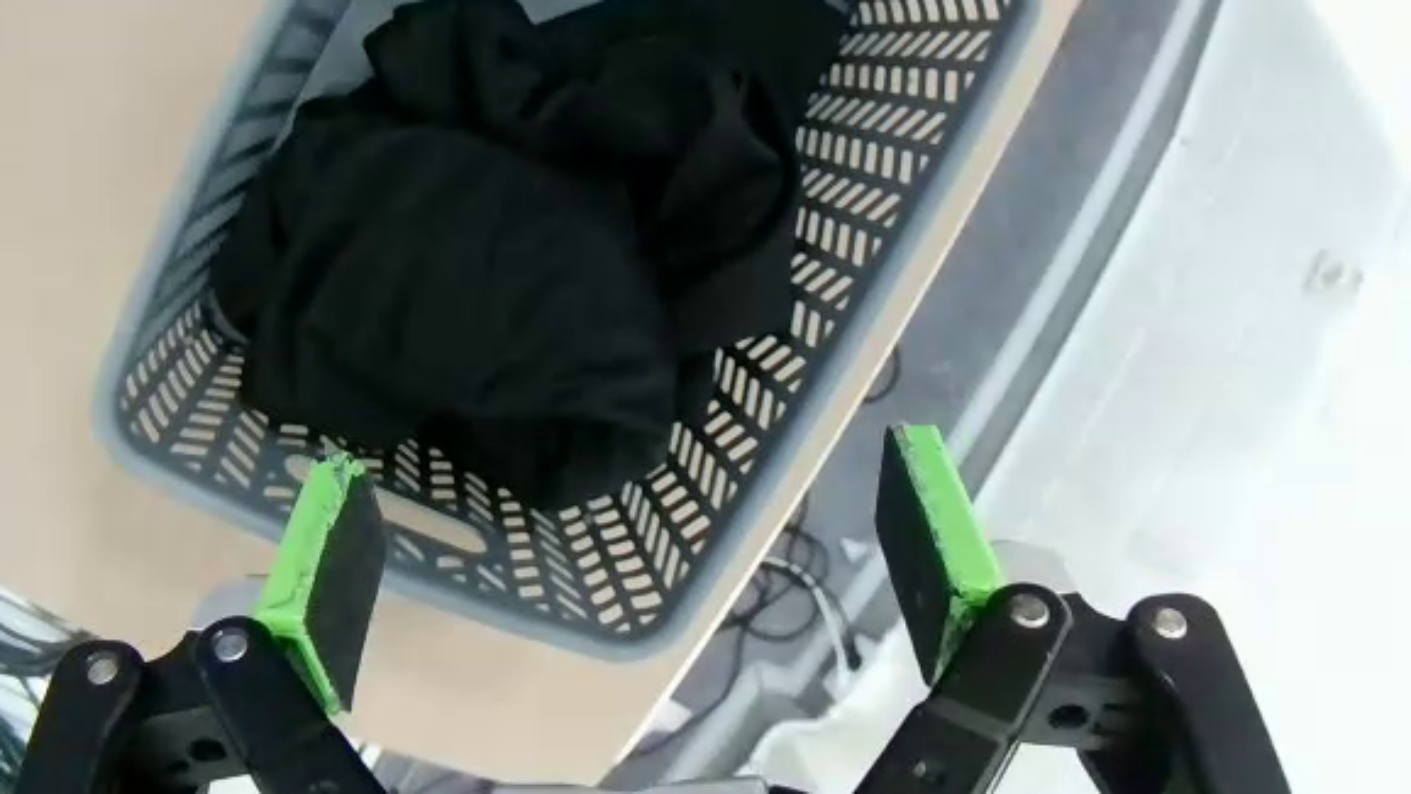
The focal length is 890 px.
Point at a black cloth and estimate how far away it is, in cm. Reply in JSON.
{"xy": [496, 250], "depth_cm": 26.9}
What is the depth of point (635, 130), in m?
0.308
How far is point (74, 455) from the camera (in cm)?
35.4
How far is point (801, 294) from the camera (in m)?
0.344
